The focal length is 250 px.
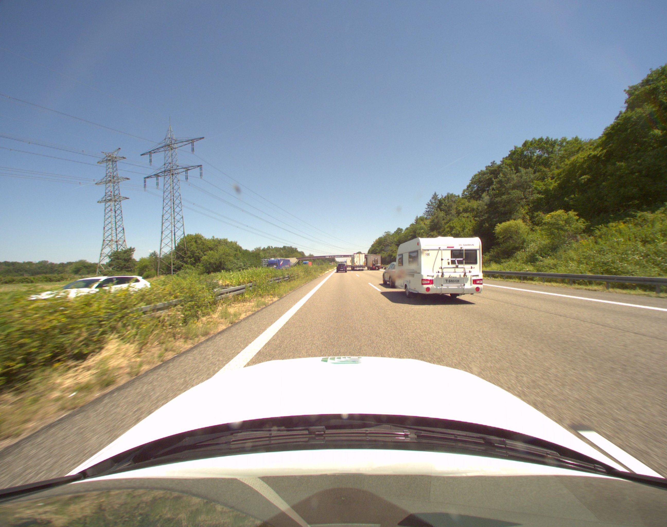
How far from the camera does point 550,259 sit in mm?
19764

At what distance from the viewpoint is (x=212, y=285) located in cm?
784

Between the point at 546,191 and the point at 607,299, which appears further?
the point at 546,191

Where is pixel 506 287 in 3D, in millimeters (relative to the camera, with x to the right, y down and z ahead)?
(10255, 1501, 15221)

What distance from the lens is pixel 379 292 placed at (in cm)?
1316

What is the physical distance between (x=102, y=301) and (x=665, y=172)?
3215cm

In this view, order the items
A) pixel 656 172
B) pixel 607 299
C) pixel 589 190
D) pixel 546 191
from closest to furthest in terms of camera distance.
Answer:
pixel 607 299, pixel 656 172, pixel 589 190, pixel 546 191

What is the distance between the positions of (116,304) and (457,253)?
875 centimetres

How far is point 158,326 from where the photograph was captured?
4718mm

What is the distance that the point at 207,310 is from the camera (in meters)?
6.53

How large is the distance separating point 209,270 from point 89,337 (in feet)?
215

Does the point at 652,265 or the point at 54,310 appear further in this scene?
the point at 652,265

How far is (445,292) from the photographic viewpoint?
26.0ft

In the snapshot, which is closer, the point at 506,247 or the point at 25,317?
the point at 25,317

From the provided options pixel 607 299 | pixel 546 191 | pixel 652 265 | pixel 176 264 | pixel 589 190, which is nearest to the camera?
pixel 607 299

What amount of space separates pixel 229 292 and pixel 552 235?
29.8m

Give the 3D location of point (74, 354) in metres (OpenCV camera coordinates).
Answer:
(-3.92, 1.36, 3.72)

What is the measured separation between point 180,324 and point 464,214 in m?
49.2

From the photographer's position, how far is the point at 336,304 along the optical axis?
930 cm

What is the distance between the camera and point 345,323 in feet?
21.0

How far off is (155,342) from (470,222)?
133 feet

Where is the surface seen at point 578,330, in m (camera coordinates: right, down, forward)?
(5.22, 1.46, 5.43)

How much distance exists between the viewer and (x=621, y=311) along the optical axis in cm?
739
